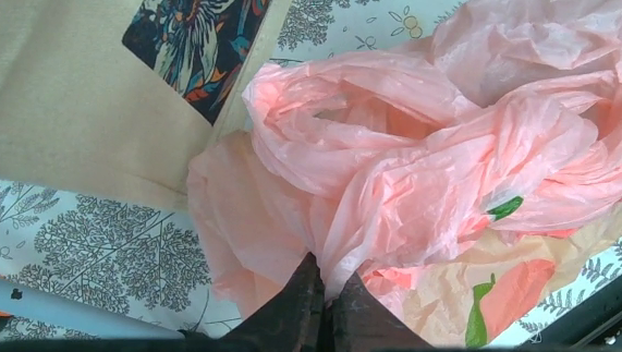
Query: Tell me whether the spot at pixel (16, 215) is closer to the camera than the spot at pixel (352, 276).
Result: No
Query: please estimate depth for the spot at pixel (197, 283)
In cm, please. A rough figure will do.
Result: It's about 31 cm away.
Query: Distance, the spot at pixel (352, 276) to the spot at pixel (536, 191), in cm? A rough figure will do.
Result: Somewhere around 7 cm.
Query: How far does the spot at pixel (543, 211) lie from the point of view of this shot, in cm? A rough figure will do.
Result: Estimated at 14 cm.
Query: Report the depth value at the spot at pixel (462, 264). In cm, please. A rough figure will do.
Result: Estimated at 22 cm.
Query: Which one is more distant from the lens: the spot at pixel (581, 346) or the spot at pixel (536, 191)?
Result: The spot at pixel (581, 346), I'd say.
